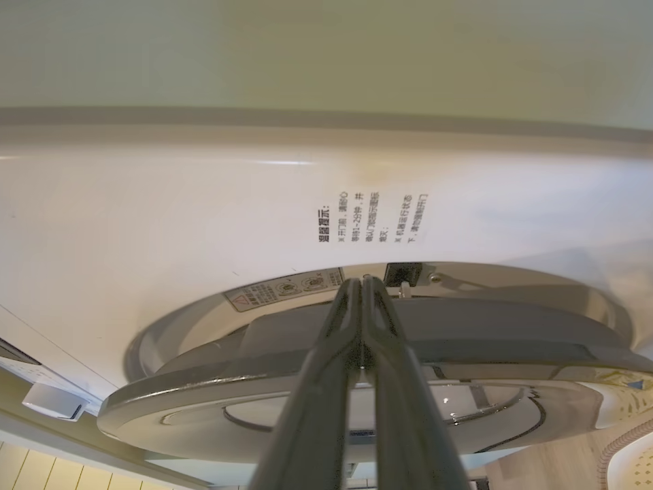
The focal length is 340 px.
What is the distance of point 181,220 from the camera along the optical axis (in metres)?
0.14

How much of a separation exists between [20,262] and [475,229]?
206 millimetres

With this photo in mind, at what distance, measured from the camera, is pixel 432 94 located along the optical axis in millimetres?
96

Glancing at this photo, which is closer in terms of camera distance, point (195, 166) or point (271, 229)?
point (195, 166)

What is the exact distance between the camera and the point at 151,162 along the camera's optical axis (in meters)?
0.12

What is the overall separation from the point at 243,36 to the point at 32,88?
2.67 inches

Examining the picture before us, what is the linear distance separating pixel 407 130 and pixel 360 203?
0.03 meters

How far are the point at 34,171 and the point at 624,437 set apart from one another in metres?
0.59

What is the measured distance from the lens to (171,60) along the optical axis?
0.10 meters

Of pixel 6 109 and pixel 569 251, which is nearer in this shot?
pixel 6 109

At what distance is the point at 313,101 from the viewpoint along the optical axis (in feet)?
0.33

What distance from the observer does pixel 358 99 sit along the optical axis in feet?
0.33

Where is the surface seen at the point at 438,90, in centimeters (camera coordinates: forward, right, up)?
(9.5, 3.3, 4.5)

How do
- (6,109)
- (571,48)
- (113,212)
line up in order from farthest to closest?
(113,212) > (6,109) > (571,48)

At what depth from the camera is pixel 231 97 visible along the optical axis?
102 mm

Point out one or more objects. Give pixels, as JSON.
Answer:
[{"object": "washing machine door", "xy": [516, 354]}]

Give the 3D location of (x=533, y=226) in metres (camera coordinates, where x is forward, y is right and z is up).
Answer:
(0.135, 0.089, 0.008)

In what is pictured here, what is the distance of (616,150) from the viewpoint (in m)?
0.10
